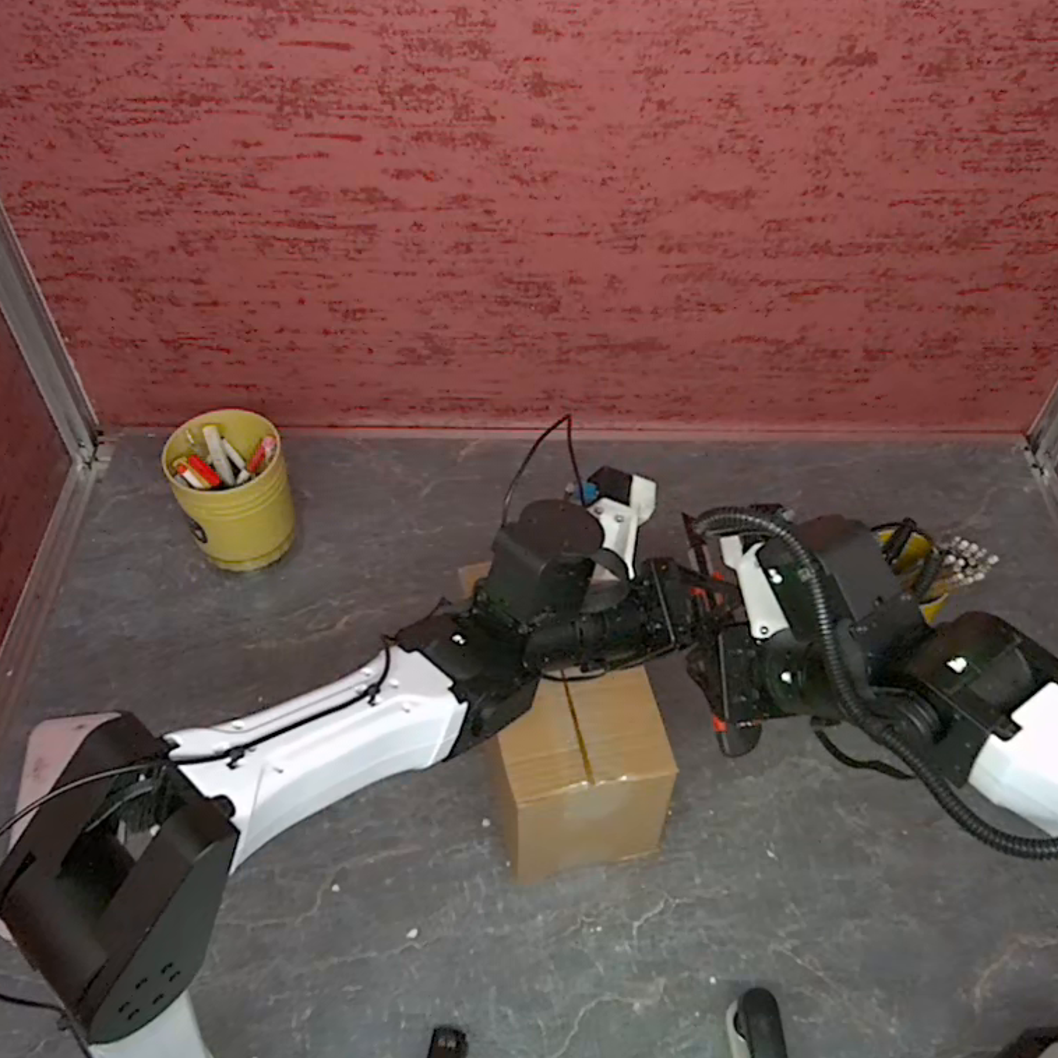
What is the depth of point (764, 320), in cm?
112.7
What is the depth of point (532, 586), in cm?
63.1
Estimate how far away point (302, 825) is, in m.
0.544
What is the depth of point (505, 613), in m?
0.651
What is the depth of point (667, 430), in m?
1.272
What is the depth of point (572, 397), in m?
1.220
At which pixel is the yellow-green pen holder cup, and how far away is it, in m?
(243, 518), 1.002 m
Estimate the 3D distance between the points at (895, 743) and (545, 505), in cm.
26.3
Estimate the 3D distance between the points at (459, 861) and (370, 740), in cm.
38.9
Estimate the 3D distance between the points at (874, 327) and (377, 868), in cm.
78.5
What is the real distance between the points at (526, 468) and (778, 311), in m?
0.590
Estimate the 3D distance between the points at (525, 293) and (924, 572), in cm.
62.6
